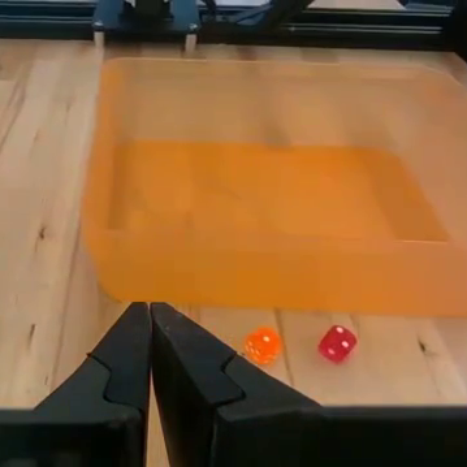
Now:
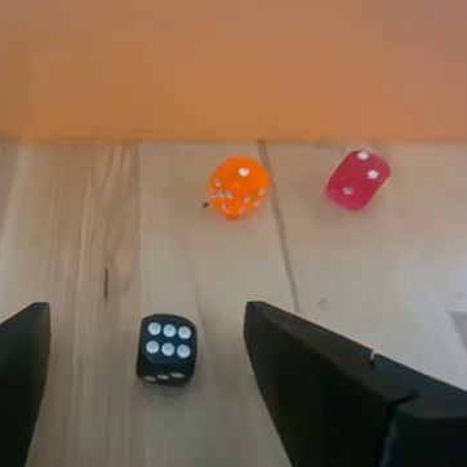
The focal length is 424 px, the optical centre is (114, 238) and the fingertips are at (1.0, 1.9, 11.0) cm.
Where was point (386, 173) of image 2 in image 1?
[354, 343]
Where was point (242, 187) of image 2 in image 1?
[265, 348]
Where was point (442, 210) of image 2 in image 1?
[393, 365]
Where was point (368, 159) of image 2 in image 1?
[343, 332]
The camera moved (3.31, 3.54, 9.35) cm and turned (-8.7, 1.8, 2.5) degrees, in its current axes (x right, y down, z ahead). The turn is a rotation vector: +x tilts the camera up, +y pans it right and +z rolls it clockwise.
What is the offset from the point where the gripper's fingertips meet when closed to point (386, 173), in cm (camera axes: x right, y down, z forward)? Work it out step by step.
Same point in image 1: (354, 343)
Lens distortion: small
Corrected for the turn = (354, 343) rotated by (8.7, -1.8, -2.5) degrees = (334, 266)
Parallax in y = 266 - 173 = 93 px
Pixels from centre = 266 - 238 = 28 px
Depth = (focal length × move down - pixels from centre × move ahead) / parallax = (424 × 3.54 - 28 × 9.35) / 93 = (1500.96 - 261.8) / 93 = 1239.16 / 93 = 13.3 cm
Right of the camera ≈ 8.7 cm
Down from the camera ≈ -2.1 cm
Offset = (right, down, depth) - fingertips = (8.7, -2.1, 13.3) - (1.0, 1.9, 11.0) = (7.7, -4.0, 2.3) cm
Would closing now pinch that exact spot? no
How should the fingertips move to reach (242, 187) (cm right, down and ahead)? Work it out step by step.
Same point in image 1: (265, 348)
Lens distortion: small
Corrected for the turn = (265, 348) rotated by (8.7, -1.8, -2.5) degrees = (250, 275)
Parallax in y = 275 - 187 = 88 px
Pixels from centre = 275 - 238 = 37 px
Depth = (focal length × move down - pixels from centre × move ahead) / parallax = (424 × 3.54 - 37 × 9.35) / 88 = (1500.96 - 345.95) / 88 = 1155.01 / 88 = 13.1 cm
Right of the camera = (x - centre x) × depth / focal length = (242 - 114) × 13.1 / 424 = 4.0 cm
Down from the camera = (y - centre y) × depth / focal length = (187 - 238) × 13.1 / 424 = -1.6 cm
Offset = (right, down, depth) - fingertips = (4.0, -1.6, 13.1) - (1.0, 1.9, 11.0) = (3.0, -3.5, 2.1) cm
Would closing now pinch that exact spot? no
